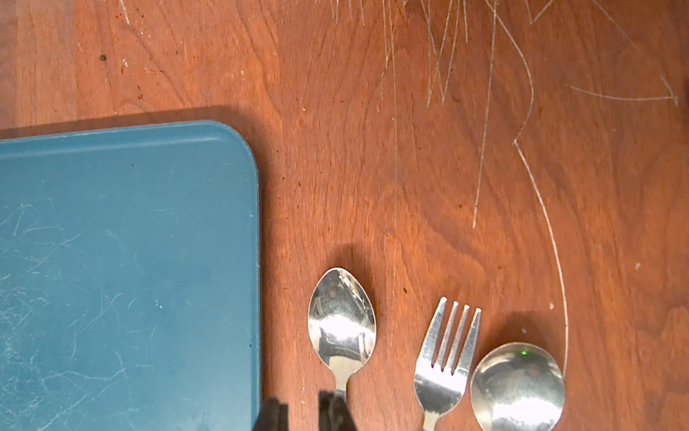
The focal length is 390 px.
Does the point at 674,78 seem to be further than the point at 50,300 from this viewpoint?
No

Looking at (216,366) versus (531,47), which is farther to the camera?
(216,366)

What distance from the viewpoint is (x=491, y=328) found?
0.636 feet

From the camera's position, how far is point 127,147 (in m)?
0.239

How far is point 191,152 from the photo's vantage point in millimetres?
229

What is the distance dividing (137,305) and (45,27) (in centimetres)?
20.1

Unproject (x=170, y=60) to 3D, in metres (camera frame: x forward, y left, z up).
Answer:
(0.237, 0.112, 0.092)

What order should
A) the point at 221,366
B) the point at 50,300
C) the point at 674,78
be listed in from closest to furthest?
the point at 674,78
the point at 221,366
the point at 50,300

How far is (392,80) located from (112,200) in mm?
186

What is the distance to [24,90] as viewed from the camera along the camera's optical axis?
26.2cm

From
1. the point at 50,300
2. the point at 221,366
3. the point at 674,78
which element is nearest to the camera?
the point at 674,78

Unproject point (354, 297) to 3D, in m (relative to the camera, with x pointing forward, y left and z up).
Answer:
(0.196, -0.004, -0.037)

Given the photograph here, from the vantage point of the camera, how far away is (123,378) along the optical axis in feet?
0.760

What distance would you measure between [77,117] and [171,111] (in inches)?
2.98

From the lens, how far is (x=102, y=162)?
242mm

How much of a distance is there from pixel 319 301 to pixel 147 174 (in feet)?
0.434

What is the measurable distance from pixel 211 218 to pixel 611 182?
0.201 m

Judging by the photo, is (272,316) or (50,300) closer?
(272,316)

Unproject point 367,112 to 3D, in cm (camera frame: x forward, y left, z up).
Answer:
(21.0, -1.1, 5.2)

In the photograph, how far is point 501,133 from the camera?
0.644 ft

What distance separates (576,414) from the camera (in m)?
0.186

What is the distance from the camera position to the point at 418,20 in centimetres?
20.6

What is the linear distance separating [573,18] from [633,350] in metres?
0.142
